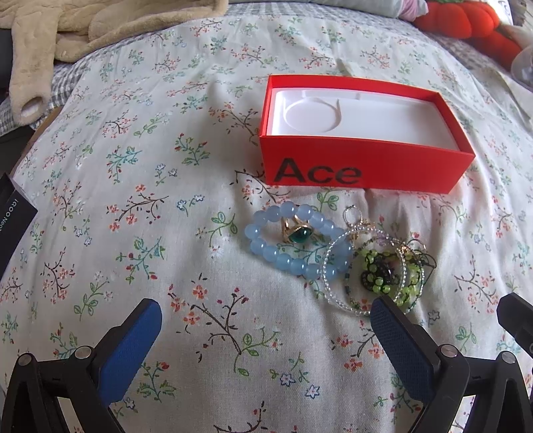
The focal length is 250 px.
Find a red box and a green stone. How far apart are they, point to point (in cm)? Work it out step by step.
Red box: at (378, 160), depth ≈ 16.8 cm
Green stone: at (302, 233), depth ≈ 17.5 cm
Offset in the image plane ≈ 8.1 cm
Depth offset = 17.5 - 16.8 = 0.7 cm
Straight-line distance = √(offset in the image plane² + depth offset²) = √(8.1² + 0.7²) = 8.1 cm
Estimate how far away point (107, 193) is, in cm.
20.8
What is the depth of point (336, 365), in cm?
13.4
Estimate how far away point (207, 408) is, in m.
0.119
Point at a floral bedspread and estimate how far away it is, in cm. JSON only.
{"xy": [145, 184], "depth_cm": 21.1}
